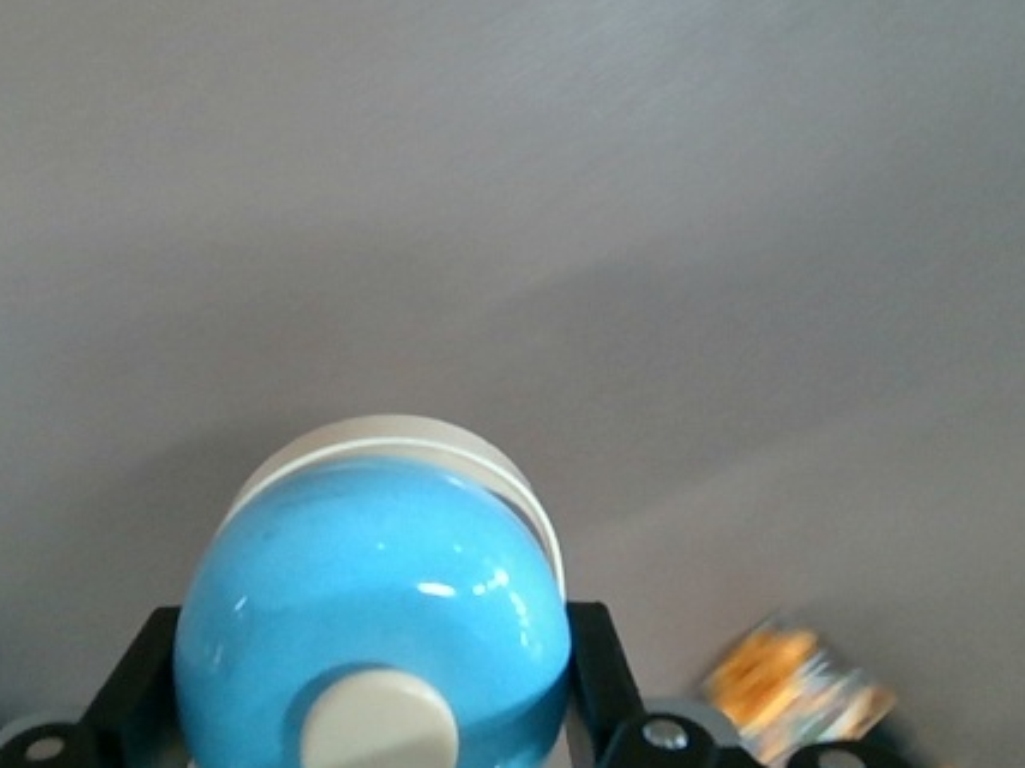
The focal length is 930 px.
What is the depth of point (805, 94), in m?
0.234
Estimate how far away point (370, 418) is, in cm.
15.4
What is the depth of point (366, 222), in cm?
23.1
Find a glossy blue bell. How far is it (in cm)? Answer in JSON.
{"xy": [375, 690], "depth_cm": 11.5}
